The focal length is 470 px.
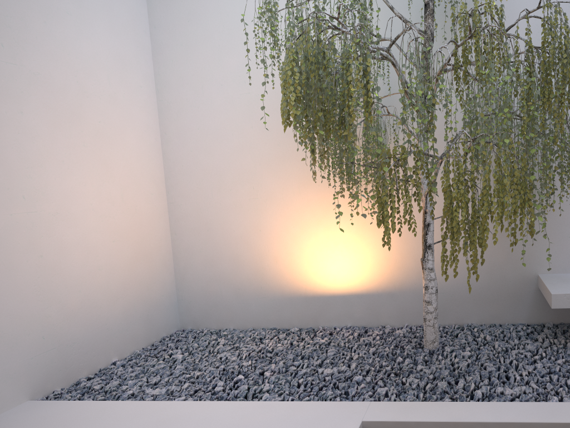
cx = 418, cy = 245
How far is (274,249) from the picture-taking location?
13.4ft

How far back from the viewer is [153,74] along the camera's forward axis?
13.1 ft

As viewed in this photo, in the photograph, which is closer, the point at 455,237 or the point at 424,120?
the point at 455,237

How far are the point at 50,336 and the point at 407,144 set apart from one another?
2766 mm

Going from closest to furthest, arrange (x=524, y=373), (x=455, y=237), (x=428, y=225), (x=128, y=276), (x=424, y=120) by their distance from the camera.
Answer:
(x=455, y=237)
(x=424, y=120)
(x=524, y=373)
(x=428, y=225)
(x=128, y=276)

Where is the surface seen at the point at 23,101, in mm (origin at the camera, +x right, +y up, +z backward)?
(-2399, 872, -2836)

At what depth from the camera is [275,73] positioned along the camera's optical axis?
388 centimetres

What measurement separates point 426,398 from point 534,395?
23.5 inches

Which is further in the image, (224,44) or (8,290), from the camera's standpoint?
(224,44)

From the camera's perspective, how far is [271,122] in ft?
12.9

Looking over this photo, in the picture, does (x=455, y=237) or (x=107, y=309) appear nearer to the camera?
(x=455, y=237)

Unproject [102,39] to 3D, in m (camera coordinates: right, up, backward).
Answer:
(-2.35, 1.51, -3.45)

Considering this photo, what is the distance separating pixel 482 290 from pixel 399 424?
1769 millimetres

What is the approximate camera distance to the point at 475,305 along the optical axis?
393cm

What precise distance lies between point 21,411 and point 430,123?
9.25 feet

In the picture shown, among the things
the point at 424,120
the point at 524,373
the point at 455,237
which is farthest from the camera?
the point at 524,373

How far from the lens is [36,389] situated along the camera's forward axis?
9.46ft

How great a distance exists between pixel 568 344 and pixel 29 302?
3.50 meters

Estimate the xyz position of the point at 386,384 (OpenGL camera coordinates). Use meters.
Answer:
(-0.17, -0.85, -2.88)

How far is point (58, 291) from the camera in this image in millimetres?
3048

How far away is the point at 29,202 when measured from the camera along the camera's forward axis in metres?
2.86

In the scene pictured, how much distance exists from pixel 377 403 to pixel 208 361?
1.58m

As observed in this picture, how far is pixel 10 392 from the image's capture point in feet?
8.92
